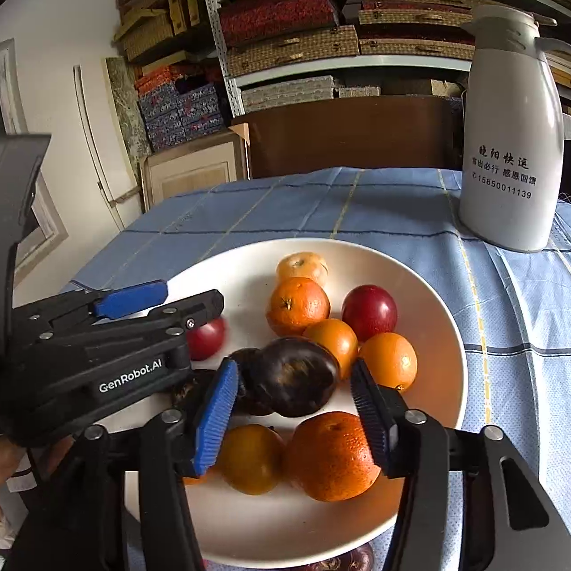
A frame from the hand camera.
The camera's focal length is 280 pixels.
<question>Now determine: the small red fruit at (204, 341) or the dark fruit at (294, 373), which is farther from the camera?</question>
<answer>The small red fruit</answer>
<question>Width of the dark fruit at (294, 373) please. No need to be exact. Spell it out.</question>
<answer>Four centimetres</answer>
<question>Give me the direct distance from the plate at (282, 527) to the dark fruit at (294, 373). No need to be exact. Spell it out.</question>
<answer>Eight centimetres</answer>
